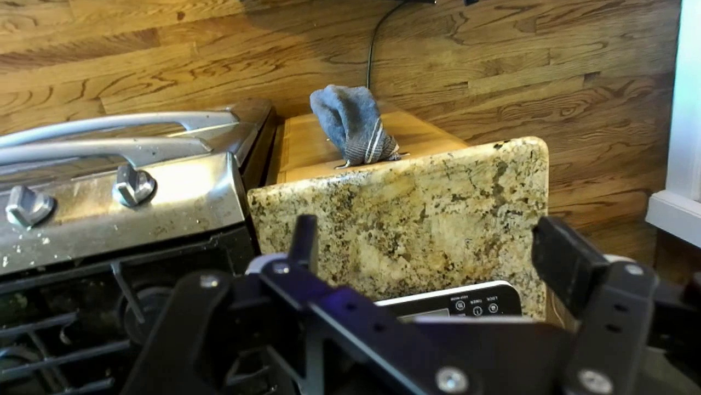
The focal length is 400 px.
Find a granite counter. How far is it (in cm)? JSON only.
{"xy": [405, 220], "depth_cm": 57.9}
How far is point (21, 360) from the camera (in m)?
0.587
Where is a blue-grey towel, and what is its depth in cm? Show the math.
Location: (351, 120)
Endpoints: (328, 139), (380, 113)
Size in pixels = sqrt((380 - 328)**2 + (139 - 113)**2) = 58 px
True size ~ 10.5 cm
Distance from the camera = focal length * true size / size in pixels = 400 * 10.5 / 58 = 72.4 cm
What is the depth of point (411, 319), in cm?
57.7
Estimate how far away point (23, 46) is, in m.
1.291
